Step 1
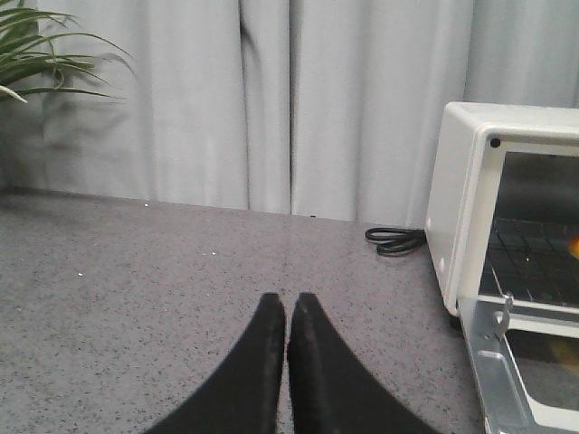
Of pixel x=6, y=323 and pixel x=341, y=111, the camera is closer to pixel x=6, y=323.
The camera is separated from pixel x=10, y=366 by 36.5 cm.
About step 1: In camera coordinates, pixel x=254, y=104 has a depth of 69.1 cm.
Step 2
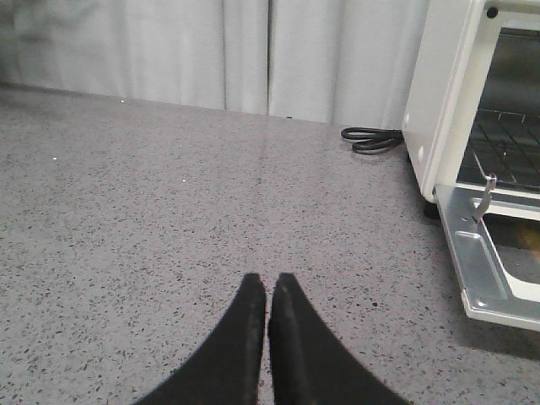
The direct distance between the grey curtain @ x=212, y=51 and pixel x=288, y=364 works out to 63.1 cm.
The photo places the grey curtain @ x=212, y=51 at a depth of 65.0 cm.
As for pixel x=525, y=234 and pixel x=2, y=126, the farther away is pixel x=2, y=126.
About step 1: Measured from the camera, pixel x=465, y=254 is 39.2 cm away.
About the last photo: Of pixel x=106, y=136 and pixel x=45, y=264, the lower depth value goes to pixel x=45, y=264.
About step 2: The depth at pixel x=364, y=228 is 38.3 cm.
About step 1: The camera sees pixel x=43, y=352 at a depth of 38.3 cm.
